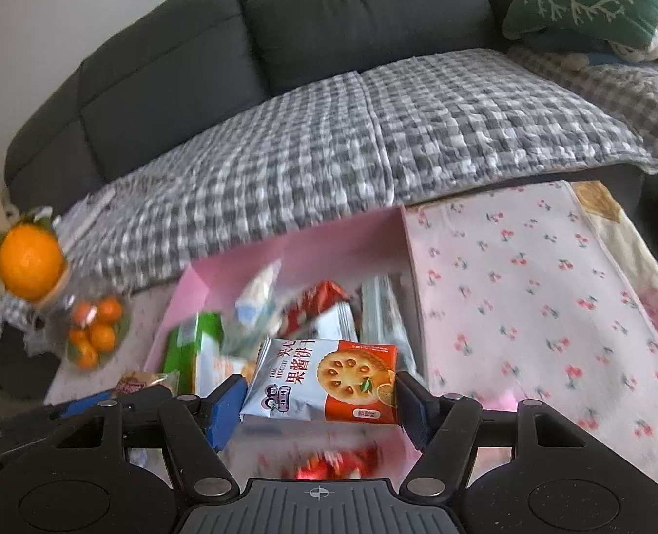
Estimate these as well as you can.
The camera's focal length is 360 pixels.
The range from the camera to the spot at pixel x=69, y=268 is 15 inches.
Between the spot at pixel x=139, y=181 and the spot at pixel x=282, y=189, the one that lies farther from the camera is the spot at pixel x=139, y=181.
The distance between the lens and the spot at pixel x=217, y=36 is 29 inches.
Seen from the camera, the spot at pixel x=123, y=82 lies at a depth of 32 inches.
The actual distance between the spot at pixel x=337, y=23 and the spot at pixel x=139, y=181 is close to 22 inches.
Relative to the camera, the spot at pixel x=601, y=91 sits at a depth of 15 inches.
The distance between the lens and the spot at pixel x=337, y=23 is 26 inches.
